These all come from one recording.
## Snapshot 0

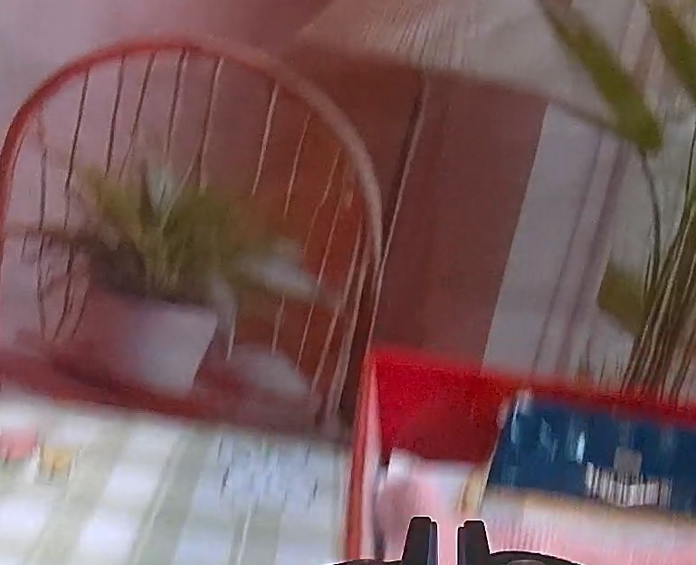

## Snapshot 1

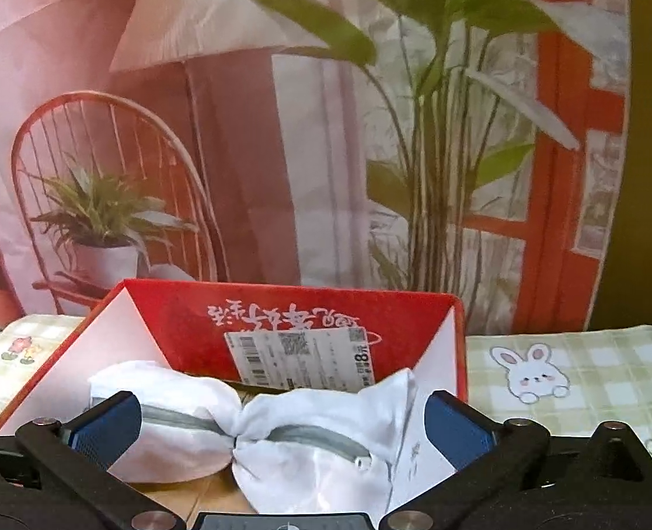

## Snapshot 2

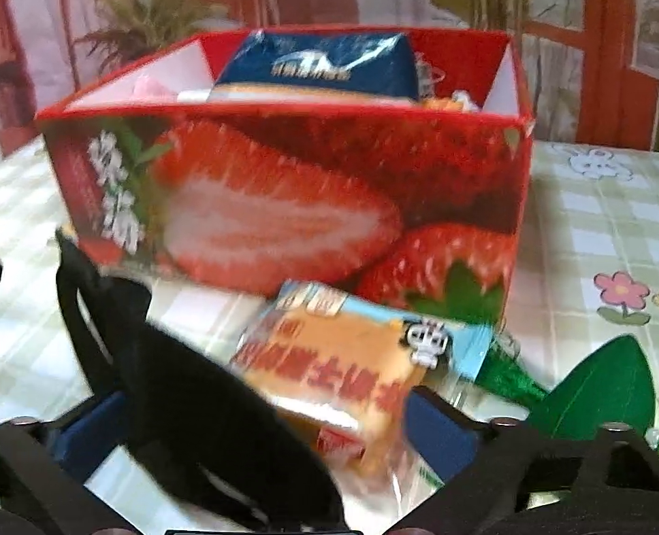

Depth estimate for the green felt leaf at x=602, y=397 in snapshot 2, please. It's 185 millimeters away.
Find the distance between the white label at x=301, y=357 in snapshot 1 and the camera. Depth: 379 millimeters.
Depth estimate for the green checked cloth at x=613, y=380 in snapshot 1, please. Estimated at 384 millimeters.
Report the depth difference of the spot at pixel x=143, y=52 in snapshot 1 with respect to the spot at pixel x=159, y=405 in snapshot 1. 159 millimeters farther.
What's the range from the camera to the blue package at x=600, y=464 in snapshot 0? About 348 millimeters.
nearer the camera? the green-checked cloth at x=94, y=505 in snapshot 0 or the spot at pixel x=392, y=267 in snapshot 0 The green-checked cloth at x=94, y=505 in snapshot 0 is closer.
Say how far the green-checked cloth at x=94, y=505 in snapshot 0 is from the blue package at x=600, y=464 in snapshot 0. ~334 millimeters
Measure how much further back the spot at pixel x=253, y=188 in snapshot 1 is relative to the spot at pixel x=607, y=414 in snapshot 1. Roughly 186 millimeters farther from the camera.
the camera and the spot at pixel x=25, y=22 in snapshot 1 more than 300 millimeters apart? Yes.
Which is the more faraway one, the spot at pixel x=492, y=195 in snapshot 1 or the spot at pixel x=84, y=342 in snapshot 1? Probably the spot at pixel x=492, y=195 in snapshot 1.
